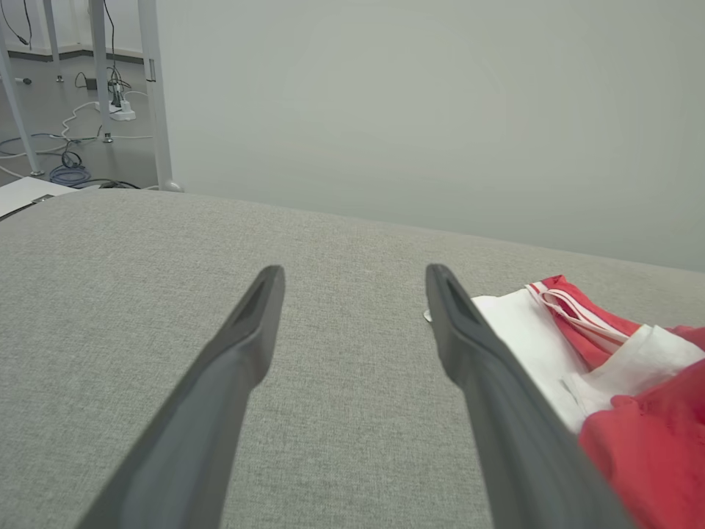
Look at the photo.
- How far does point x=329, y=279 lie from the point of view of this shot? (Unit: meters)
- The camera is 0.312m from point x=329, y=279.
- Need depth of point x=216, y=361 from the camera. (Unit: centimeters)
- That's 7.1cm.
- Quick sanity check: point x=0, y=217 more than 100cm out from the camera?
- no
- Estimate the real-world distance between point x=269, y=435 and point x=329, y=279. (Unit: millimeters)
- That's roughly 142mm.
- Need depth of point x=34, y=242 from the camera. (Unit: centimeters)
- 30.2cm, roughly.
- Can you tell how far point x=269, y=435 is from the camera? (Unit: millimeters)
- The camera is 199mm from point x=269, y=435.
